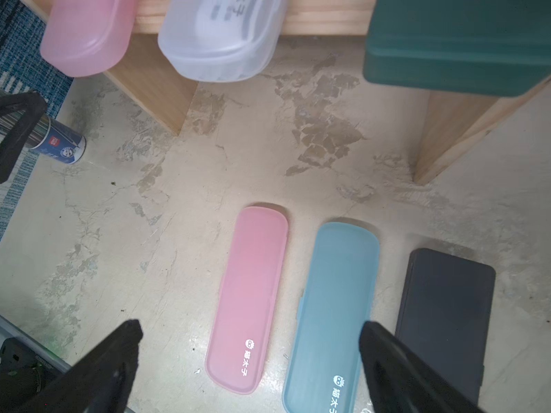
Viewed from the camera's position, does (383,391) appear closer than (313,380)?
Yes

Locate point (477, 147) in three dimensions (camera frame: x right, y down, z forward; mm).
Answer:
(246, -68, 315)

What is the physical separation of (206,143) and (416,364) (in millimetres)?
385

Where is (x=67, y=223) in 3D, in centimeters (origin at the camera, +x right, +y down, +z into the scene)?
(-40.5, 3.1, 40.8)

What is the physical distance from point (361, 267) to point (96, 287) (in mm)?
417

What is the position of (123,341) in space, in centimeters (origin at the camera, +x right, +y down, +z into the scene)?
(-5.5, 4.5, 7.8)

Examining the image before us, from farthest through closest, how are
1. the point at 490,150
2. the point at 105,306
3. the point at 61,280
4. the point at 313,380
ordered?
the point at 61,280
the point at 105,306
the point at 490,150
the point at 313,380

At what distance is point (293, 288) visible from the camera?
31.4 centimetres

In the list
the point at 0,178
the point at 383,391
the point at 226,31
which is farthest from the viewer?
the point at 0,178

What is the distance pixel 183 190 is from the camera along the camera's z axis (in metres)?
0.378

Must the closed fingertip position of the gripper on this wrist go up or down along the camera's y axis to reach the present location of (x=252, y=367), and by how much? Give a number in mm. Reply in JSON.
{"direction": "down", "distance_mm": 134}

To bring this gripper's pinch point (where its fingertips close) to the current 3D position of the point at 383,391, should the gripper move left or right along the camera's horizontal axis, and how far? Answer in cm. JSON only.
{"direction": "right", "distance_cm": 4.8}

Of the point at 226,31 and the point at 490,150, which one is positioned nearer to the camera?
the point at 226,31

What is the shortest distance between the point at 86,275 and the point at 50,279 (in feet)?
0.282

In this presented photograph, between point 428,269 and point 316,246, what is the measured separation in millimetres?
120

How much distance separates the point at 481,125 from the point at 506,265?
0.573 ft

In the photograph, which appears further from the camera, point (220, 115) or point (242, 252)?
point (220, 115)

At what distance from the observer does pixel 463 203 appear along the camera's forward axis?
0.998 ft

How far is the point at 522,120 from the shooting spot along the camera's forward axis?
314mm

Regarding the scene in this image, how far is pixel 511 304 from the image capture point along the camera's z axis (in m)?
0.275

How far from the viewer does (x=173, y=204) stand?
1.230ft

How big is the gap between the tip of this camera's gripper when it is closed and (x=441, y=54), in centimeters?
13.1

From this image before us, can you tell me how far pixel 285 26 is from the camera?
0.150m

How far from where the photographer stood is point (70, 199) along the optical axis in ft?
1.381

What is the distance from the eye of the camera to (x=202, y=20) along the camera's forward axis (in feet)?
0.439

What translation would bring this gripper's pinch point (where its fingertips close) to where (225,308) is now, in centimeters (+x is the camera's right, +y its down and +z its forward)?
(-5.7, 7.8, 21.1)

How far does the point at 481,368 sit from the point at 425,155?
208 mm
